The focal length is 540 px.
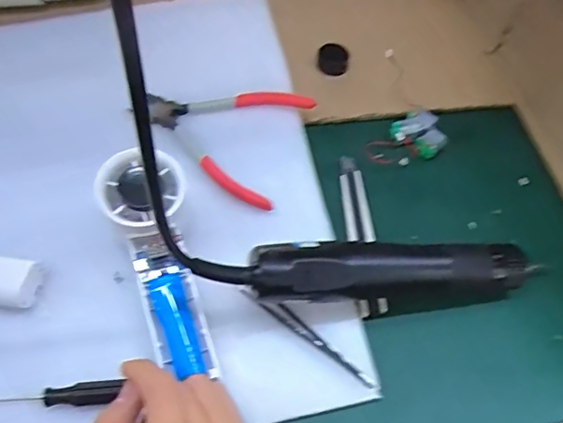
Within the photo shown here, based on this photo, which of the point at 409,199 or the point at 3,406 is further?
the point at 409,199

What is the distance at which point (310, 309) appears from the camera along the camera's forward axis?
0.36 metres

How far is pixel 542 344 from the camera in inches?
15.28

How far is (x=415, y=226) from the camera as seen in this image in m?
0.42

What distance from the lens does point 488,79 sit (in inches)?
21.25

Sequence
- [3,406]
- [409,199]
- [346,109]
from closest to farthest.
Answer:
[3,406]
[409,199]
[346,109]

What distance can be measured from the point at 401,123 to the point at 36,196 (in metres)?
0.31

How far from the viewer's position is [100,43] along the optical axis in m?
0.45

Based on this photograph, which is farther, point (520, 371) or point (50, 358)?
point (520, 371)

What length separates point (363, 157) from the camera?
45.6 cm

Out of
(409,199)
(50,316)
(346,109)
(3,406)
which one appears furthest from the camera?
(346,109)

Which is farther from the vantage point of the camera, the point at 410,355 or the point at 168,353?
the point at 410,355

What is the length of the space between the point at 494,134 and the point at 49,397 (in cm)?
40.6

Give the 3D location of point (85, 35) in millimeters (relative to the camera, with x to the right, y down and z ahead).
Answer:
(-169, -152, 463)

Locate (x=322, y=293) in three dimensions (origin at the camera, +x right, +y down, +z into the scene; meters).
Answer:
(0.026, 0.052, 0.344)

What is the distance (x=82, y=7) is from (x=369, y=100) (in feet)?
0.99

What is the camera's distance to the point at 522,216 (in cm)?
43.8

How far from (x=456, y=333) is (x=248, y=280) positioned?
0.547ft

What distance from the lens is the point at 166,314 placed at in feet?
1.15

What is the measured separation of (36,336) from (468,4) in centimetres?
50.3

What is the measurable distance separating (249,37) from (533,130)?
0.893 feet

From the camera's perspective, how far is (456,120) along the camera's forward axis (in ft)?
1.57

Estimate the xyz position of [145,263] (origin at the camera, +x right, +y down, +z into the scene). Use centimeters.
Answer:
(-9.1, 3.5, 35.7)
